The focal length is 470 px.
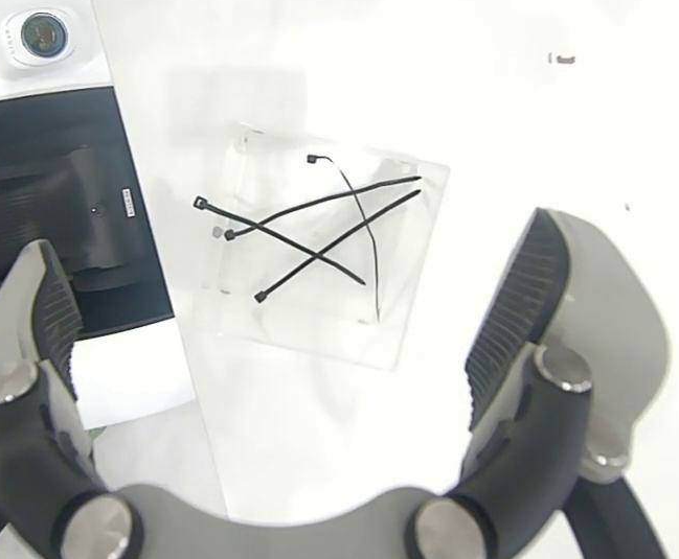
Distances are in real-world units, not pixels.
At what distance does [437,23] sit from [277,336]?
174 mm

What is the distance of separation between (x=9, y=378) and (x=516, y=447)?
0.279 ft

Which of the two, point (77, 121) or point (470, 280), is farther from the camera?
point (77, 121)

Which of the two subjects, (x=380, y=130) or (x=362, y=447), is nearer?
(x=380, y=130)

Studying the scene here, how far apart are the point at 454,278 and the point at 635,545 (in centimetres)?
17.1

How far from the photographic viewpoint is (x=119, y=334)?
576 mm

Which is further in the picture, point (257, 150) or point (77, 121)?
point (77, 121)

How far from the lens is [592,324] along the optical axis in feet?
0.300

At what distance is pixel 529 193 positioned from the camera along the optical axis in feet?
0.774

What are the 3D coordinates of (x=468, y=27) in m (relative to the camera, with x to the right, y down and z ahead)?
(0.059, -0.118, 0.209)

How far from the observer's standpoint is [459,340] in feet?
0.847

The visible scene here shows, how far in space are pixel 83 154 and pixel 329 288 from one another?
51.2cm

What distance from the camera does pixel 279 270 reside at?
239 mm

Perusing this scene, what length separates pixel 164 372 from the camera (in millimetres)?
614

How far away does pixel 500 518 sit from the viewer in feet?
0.233

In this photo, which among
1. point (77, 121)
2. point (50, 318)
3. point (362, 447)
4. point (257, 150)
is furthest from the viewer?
point (77, 121)

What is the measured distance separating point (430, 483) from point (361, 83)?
0.217m

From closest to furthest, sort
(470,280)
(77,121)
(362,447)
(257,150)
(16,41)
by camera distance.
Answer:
(257,150)
(470,280)
(362,447)
(16,41)
(77,121)

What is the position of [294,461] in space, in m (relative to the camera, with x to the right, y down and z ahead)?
(-0.028, 0.097, 0.274)

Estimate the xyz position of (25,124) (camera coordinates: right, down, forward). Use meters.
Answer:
(-0.391, -0.192, 0.509)

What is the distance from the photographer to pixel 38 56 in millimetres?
453

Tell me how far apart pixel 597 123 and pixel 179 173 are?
202 mm

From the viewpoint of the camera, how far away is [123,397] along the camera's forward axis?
618 mm
